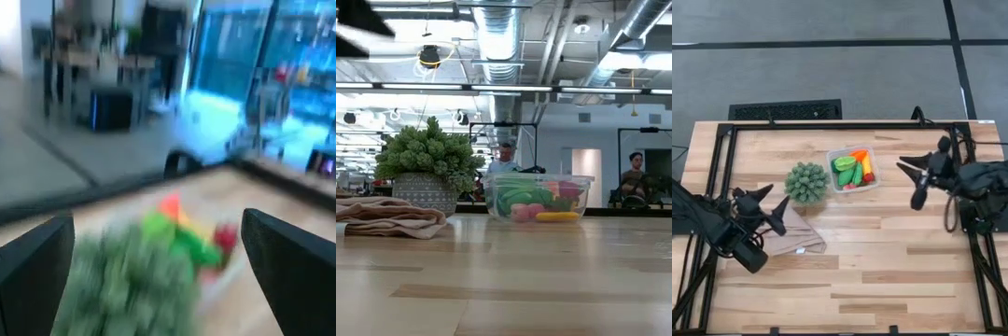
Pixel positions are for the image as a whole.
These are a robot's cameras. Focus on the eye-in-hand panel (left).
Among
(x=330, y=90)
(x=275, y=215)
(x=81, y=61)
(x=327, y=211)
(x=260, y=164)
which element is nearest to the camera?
(x=275, y=215)

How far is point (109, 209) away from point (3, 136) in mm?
2991

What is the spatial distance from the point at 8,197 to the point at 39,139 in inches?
49.74

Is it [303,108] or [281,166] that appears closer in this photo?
[281,166]

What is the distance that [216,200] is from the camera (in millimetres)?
646

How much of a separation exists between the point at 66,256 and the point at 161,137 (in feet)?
12.211

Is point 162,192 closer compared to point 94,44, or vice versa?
point 162,192

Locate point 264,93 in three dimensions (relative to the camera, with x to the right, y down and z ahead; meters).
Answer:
(1.045, -0.814, 3.481)

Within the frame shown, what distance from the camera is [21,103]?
4272mm

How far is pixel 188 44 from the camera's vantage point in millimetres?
4884

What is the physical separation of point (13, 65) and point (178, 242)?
4961 millimetres

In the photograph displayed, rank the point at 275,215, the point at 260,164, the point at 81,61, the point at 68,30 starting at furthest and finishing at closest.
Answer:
the point at 68,30, the point at 81,61, the point at 260,164, the point at 275,215

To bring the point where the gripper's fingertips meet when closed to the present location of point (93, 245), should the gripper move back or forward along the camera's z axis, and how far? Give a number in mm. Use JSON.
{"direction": "forward", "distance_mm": 128}

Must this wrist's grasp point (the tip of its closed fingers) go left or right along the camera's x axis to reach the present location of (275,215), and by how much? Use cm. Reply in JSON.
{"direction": "right", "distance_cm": 21.5}

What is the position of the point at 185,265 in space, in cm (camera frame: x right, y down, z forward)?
(1.4, 8.2, 25.6)

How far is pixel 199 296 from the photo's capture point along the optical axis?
0.821ft

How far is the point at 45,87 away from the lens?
3.698 metres

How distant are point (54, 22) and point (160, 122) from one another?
6.266ft

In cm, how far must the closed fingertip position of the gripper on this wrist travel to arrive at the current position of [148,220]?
27.3

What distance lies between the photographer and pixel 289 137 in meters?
3.924

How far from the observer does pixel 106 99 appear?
11.407 ft

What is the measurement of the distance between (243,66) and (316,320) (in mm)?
5106

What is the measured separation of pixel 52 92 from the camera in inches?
145.58

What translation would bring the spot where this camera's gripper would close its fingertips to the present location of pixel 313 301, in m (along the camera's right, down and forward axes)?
(0.038, 0.011, -0.035)

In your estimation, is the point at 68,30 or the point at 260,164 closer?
the point at 260,164

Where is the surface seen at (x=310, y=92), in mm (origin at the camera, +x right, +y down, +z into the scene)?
(1754, -948, 4013)

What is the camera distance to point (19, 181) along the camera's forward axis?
2230 millimetres
